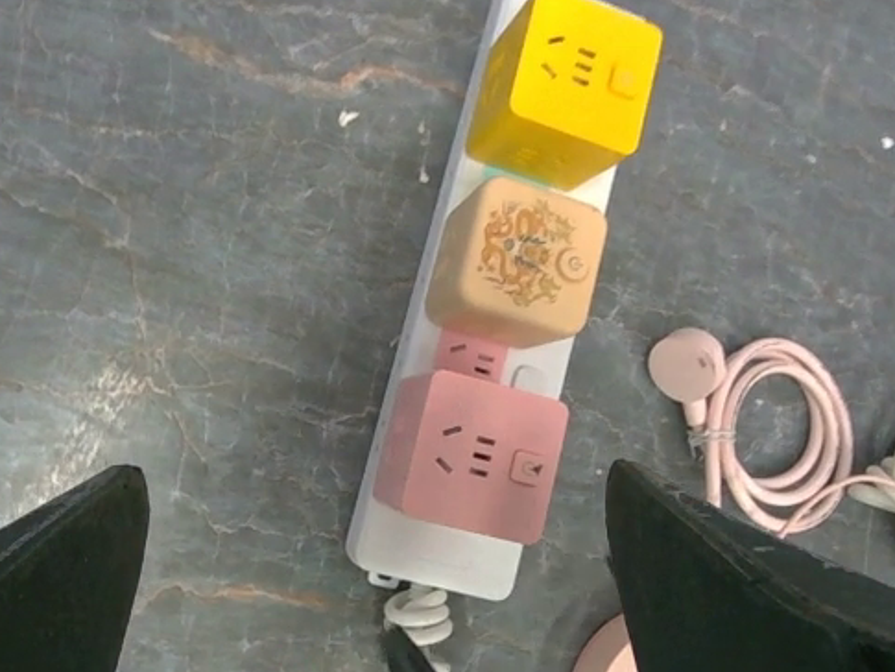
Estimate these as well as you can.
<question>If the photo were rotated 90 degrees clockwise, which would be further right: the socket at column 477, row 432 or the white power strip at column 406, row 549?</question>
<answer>the socket</answer>
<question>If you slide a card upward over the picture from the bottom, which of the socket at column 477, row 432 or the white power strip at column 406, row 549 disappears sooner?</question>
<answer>the white power strip</answer>
